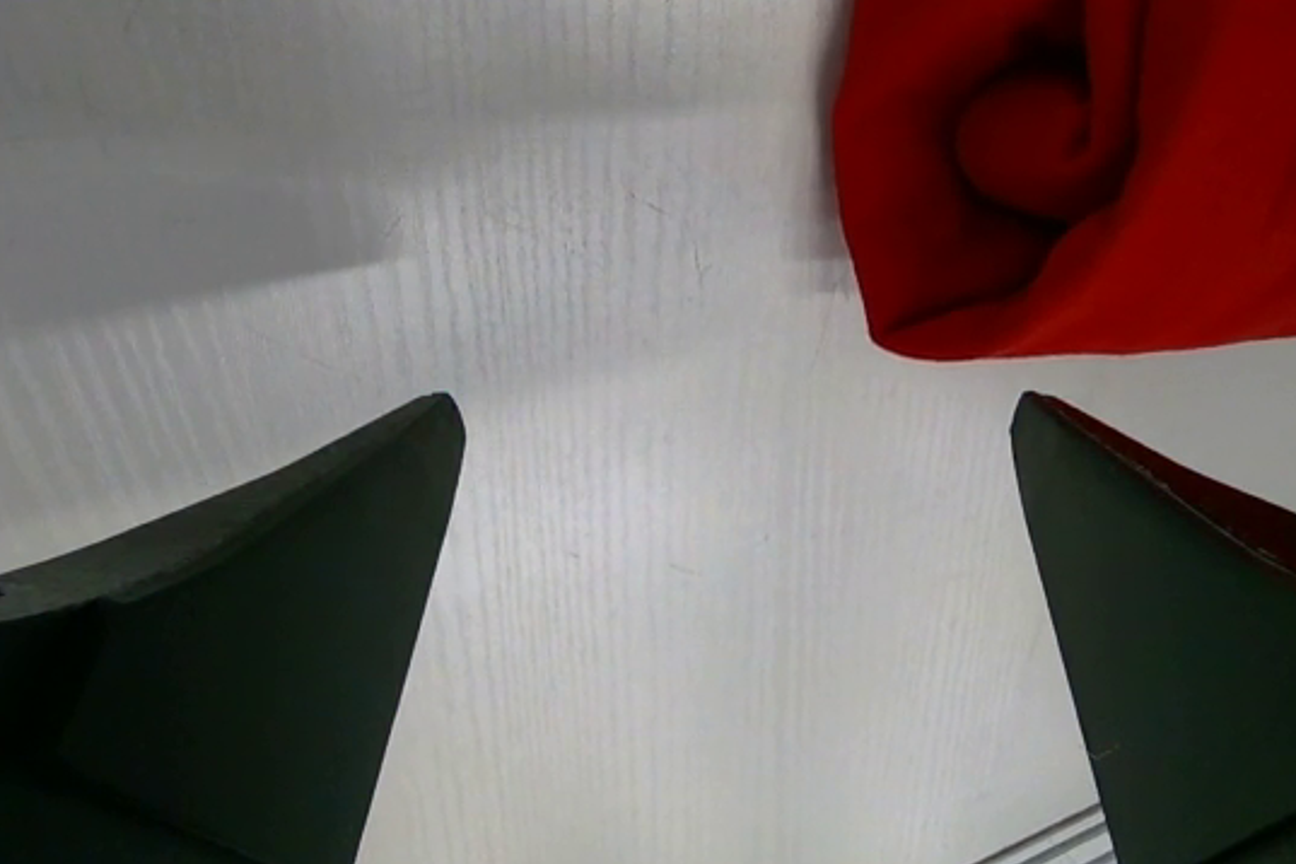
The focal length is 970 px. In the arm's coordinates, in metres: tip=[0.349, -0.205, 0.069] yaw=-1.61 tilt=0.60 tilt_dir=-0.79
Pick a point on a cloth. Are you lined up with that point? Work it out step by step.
Cloth: pixel (1154, 104)
Spot straight below the gripper: (595, 281)
Offset right in the image ≈ 0.084 m
Offset up in the image ≈ 0.039 m
Image right, in the arm's axes = (cos(yaw), sin(yaw)) = (cos(-1.61), sin(-1.61)) = (-0.039, -0.999)
Image up, in the arm's axes = (-sin(yaw), cos(yaw)) = (0.999, -0.039)
Move = offset right · image right + offset up · image up = 0.084 · (-0.039, -0.999) + 0.039 · (0.999, -0.039) = (0.036, -0.085) m
Target = tip + move = (0.349, -0.205) + (0.036, -0.085) = (0.385, -0.290) m
Length of the move = √(0.036² + (-0.085)²) = 0.092 m
Lined up (within 0.02 m)? 0.092 ≥ 0.02, so no
